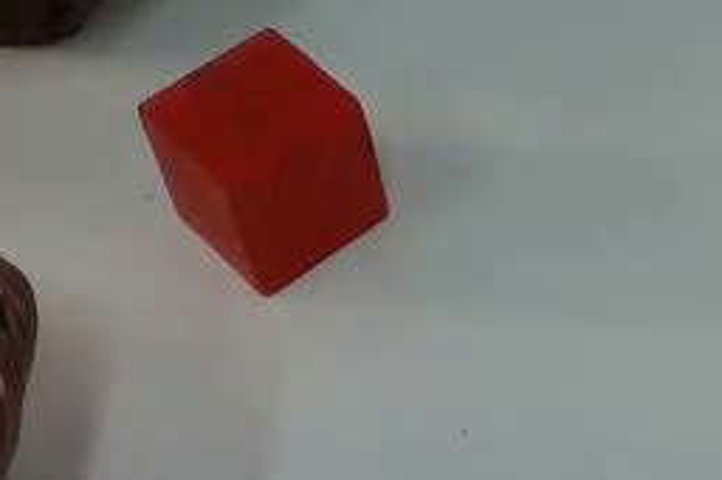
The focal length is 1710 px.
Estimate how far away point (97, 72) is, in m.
0.582
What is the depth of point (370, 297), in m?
0.507
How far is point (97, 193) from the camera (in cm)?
54.5
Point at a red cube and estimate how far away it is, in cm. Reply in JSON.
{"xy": [263, 142], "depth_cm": 48.6}
